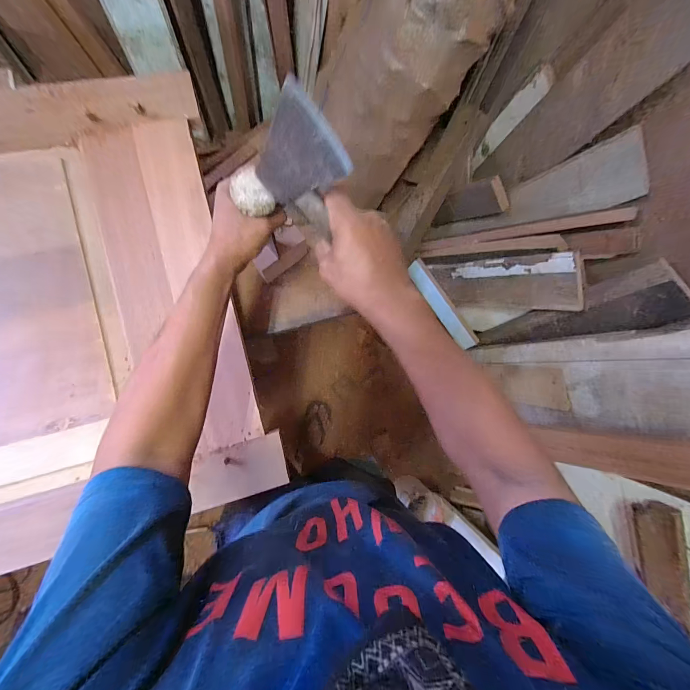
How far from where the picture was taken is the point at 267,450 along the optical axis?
59.3 centimetres

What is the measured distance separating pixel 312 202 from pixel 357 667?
0.368m

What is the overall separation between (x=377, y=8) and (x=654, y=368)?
1.103 meters

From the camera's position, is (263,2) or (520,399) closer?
(263,2)

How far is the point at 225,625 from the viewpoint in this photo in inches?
8.97

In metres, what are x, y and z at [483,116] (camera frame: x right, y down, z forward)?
(0.484, -0.797, 1.135)

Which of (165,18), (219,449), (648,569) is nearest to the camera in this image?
(219,449)

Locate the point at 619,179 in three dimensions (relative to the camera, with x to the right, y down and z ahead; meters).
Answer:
(0.744, -0.447, 0.875)

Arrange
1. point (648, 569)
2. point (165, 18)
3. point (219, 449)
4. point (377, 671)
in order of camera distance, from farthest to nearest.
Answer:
point (648, 569) → point (165, 18) → point (219, 449) → point (377, 671)

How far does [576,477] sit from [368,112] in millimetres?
1299

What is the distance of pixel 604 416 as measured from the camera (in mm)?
934

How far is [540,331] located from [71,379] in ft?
4.264

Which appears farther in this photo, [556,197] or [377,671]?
[556,197]

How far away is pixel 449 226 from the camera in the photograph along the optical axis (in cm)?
126.1

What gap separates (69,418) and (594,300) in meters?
1.323

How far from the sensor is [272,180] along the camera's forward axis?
0.337 m

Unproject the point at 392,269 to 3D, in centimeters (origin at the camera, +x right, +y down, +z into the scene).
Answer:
(4.8, -7.6, 32.5)

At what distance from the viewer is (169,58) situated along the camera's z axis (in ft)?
2.815

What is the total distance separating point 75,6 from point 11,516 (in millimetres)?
1125

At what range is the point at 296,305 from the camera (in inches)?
27.63

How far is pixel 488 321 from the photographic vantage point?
1316 millimetres

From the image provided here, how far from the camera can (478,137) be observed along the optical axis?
3.845 feet

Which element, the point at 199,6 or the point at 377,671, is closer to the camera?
the point at 377,671
